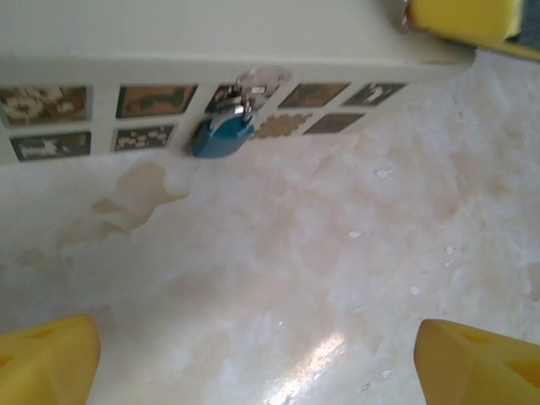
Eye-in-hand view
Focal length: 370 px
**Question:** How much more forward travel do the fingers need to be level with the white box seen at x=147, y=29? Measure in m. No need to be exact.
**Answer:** Roughly 0.05 metres ahead of the tips.

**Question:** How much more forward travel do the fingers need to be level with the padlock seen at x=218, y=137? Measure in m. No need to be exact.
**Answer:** Roughly 0.09 metres ahead of the tips.

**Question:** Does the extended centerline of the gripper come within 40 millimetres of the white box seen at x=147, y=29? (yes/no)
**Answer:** no

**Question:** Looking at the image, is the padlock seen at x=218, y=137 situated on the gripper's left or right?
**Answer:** Left, that's it.

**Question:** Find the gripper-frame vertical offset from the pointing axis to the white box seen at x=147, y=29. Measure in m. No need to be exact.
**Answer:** Shift 0.07 metres up.

